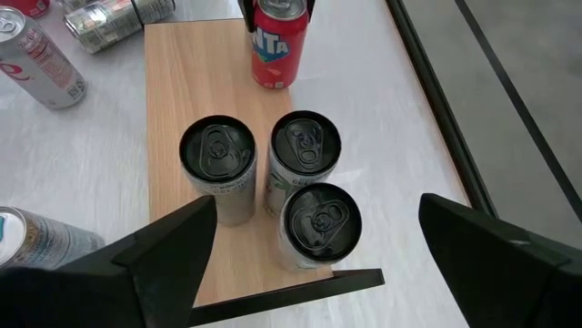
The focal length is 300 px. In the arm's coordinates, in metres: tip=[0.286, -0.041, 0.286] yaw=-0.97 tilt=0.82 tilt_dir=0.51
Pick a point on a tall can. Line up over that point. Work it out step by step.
Tall can: pixel (35, 64)
Going straight down, the gripper lands at: (291, 257)
Error right in the picture ≈ -0.298 m
Error up in the picture ≈ 0.222 m
Picture right, in the arm's axes = (cos(yaw), sin(yaw)) = (cos(-0.97), sin(-0.97)) = (0.565, -0.825)
Picture up, in the arm's axes = (-sin(yaw), cos(yaw)) = (0.825, 0.565)
Move = error right · picture right + error up · picture up = -0.298 · (0.565, -0.825) + 0.222 · (0.825, 0.565) = (0.015, 0.371) m
New position = tip + move = (0.286, -0.041) + (0.015, 0.371) = (0.301, 0.330) m
Distance to move = √(0.015² + 0.371²) = 0.371 m
Lined up before the move (within 0.02 m)? 0.371 ≥ 0.02, so no
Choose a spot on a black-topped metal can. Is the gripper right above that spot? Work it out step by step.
Black-topped metal can: pixel (320, 224)
Going straight down, the gripper lands at: (291, 257)
Error right in the picture ≈ 0.019 m
Error up in the picture ≈ 0.020 m
Picture right, in the arm's axes = (cos(yaw), sin(yaw)) = (cos(-0.97), sin(-0.97)) = (0.565, -0.825)
Picture up, in the arm's axes = (-sin(yaw), cos(yaw)) = (0.825, 0.565)
Move = error right · picture right + error up · picture up = 0.019 · (0.565, -0.825) + 0.020 · (0.825, 0.565) = (0.027, -0.004) m
New position = tip + move = (0.286, -0.041) + (0.027, -0.004) = (0.313, -0.045) m
Distance to move = √(0.027² + (-0.004)²) = 0.027 m
Lined up (within 0.02 m)? 0.027 ≥ 0.02, so no
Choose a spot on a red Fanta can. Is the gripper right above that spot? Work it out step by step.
Red Fanta can: pixel (282, 16)
Going straight down, the gripper lands at: (291, 257)
Error right in the picture ≈ -0.010 m
Error up in the picture ≈ 0.245 m
Picture right, in the arm's axes = (cos(yaw), sin(yaw)) = (cos(-0.97), sin(-0.97)) = (0.565, -0.825)
Picture up, in the arm's axes = (-sin(yaw), cos(yaw)) = (0.825, 0.565)
Move = error right · picture right + error up · picture up = -0.010 · (0.565, -0.825) + 0.245 · (0.825, 0.565) = (0.196, 0.147) m
New position = tip + move = (0.286, -0.041) + (0.196, 0.147) = (0.482, 0.106) m
Distance to move = √(0.196² + 0.147²) = 0.245 m
Lined up (within 0.02 m)? 0.245 ≥ 0.02, so no
